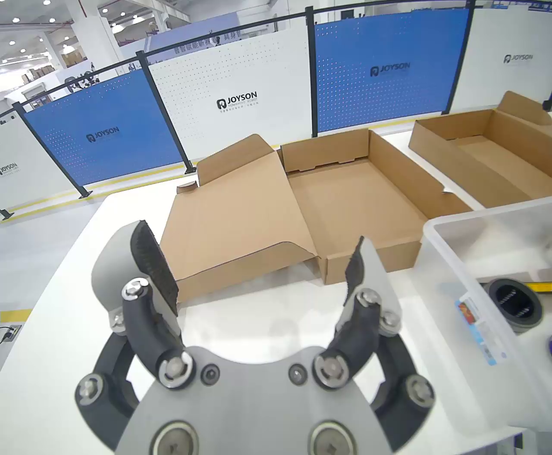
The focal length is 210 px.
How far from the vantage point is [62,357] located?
0.286 meters

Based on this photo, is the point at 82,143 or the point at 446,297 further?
the point at 82,143

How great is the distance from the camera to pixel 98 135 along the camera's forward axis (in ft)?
6.961

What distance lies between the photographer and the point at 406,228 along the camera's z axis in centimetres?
33.1

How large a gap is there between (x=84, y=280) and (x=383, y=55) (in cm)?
266.9

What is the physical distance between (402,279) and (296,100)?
2.227 meters

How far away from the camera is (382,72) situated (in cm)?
189.4

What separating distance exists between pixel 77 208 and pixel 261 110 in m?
2.405

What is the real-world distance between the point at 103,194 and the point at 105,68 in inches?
54.19

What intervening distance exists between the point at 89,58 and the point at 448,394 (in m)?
3.265

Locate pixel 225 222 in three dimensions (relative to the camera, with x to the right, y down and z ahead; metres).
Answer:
(-0.064, -0.013, 0.371)

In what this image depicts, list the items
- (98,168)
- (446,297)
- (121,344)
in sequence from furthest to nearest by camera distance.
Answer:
(98,168)
(446,297)
(121,344)

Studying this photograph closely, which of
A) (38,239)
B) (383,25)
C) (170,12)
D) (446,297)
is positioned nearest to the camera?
(446,297)

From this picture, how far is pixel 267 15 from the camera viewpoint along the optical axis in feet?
5.445

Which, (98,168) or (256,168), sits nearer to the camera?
(256,168)

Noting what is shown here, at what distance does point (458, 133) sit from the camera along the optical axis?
473 millimetres

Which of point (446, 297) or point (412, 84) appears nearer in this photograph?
point (446, 297)

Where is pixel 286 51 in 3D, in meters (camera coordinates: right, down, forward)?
(0.227, -1.578, 1.753)

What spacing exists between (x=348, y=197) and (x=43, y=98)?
3031mm

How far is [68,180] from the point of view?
253.4 cm

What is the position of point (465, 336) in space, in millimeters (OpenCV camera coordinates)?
(222, 115, 206)

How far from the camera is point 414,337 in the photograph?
0.746 ft

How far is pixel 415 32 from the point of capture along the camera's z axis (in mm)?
1671
